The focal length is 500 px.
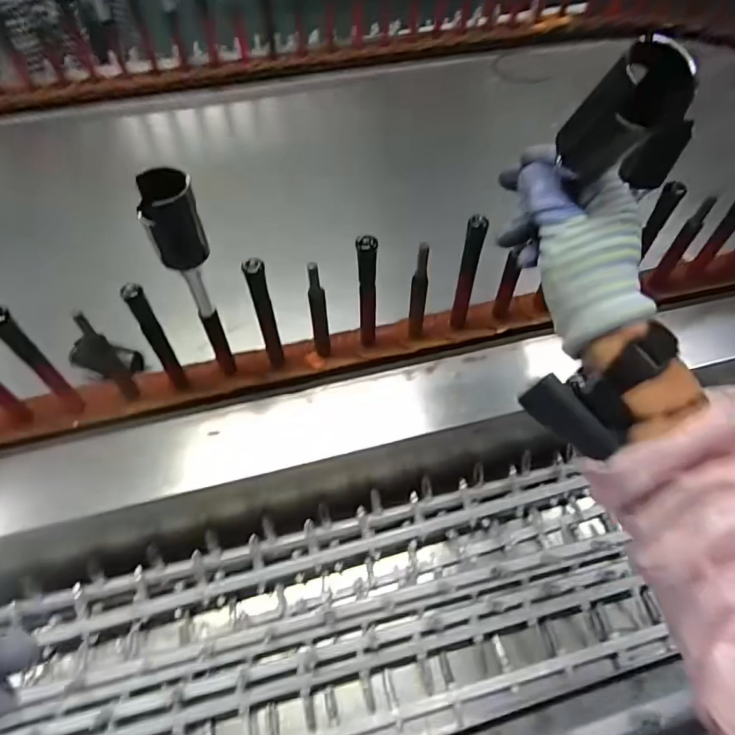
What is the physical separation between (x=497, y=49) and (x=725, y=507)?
0.949m

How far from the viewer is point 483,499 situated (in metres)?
0.625

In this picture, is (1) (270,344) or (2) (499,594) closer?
(1) (270,344)

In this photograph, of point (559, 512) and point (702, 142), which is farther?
point (702, 142)

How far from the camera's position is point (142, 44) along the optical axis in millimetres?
847

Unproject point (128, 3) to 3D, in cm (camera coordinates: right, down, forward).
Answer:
(-38.0, -58.0, 80.1)

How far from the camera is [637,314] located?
31.2 cm

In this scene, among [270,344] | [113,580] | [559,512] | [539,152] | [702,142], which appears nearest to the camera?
[539,152]

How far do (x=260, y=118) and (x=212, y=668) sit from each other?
931 mm

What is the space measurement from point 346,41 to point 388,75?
9.8 cm

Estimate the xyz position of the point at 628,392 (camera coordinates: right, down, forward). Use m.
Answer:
(0.160, 0.015, 0.307)

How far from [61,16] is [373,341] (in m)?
0.772

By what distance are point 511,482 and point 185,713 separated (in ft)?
1.436

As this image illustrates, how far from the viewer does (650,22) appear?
97.0 cm

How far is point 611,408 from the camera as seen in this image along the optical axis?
308 millimetres

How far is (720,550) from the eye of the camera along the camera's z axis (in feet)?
0.863

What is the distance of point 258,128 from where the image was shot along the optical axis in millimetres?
1000

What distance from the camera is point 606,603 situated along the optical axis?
0.578m

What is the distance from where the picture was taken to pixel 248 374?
21.21 inches

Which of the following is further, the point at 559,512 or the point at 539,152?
the point at 559,512

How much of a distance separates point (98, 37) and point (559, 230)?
877mm

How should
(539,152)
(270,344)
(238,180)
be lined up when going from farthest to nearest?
(238,180) → (270,344) → (539,152)

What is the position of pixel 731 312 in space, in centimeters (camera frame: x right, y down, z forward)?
(54.4, -8.2, 75.1)
